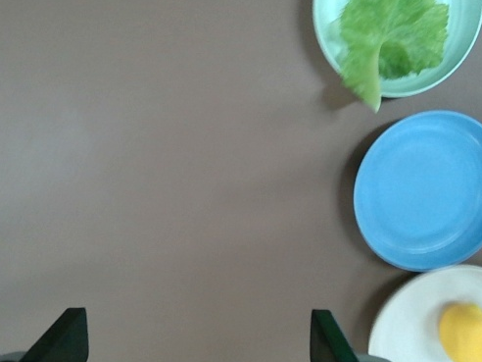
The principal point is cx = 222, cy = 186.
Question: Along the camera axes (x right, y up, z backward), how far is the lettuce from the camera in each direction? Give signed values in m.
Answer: (0.192, 0.185, -0.427)

